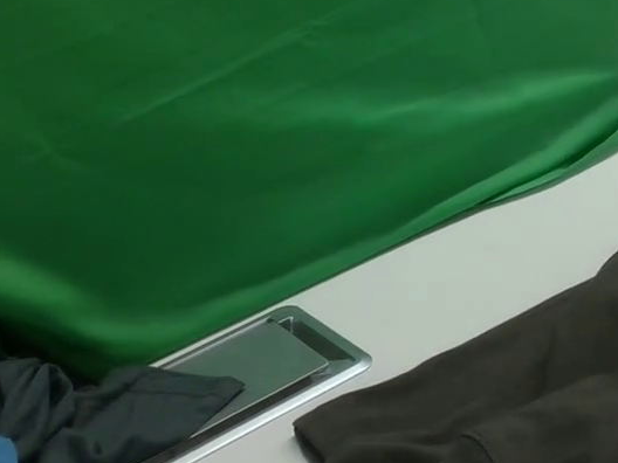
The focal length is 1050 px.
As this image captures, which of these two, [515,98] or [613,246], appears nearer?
[613,246]

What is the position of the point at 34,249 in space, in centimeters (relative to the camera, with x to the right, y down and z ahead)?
(-16.9, 1.1, 67.8)

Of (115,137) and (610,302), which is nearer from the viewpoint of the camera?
(610,302)

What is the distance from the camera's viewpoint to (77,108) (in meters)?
0.665

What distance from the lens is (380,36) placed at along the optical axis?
75.1 centimetres

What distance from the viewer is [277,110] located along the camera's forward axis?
0.729 meters

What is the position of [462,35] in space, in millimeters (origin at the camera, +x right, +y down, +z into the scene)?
(115, -147, 786)

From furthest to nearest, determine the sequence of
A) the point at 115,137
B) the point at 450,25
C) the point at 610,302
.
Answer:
the point at 450,25 > the point at 115,137 > the point at 610,302

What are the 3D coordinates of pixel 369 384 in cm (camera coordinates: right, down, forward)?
(3.7, 9.3, 64.3)

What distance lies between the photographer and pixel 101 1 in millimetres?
655

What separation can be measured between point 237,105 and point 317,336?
163 millimetres

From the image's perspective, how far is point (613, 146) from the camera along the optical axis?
0.868 meters

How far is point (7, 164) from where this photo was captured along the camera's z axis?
2.151ft

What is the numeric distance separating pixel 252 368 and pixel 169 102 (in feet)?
0.589

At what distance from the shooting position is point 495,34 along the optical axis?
0.800m

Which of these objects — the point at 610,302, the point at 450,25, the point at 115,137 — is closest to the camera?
the point at 610,302

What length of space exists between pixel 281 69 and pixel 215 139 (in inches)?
2.58

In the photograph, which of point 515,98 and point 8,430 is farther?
point 515,98

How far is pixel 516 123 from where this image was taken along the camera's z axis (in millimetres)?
831

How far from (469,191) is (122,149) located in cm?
28.0

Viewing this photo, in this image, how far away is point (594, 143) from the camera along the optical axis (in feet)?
2.846

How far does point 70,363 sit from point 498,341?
277mm

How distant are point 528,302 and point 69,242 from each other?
296 millimetres
